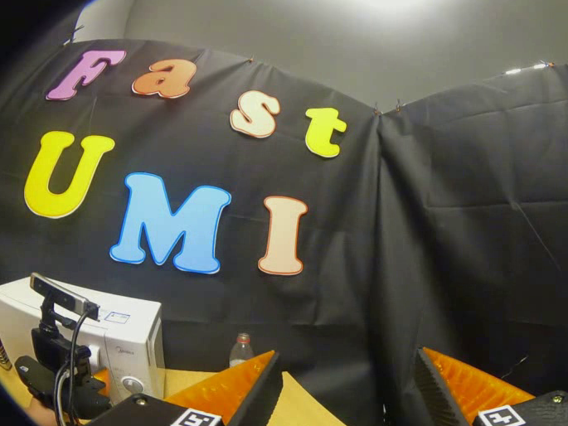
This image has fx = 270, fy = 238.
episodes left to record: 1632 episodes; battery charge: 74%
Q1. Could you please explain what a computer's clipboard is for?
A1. It temporarily holds copied or cut content so that it can be pasted elsewhere.

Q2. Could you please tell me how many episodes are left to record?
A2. 1632 episodes

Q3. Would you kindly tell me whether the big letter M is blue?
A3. Yes, the big letter M is blue.

Q4. Work out which of the microwave at (132, 337) and the point at (495, 157) is closer to the camera. Reply in plain English.
A4. That's the microwave at (132, 337).

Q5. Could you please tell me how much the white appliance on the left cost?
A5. The photo can't show that.

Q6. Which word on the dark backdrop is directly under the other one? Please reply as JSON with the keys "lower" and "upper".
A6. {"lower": "UMI", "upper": "Fast"}

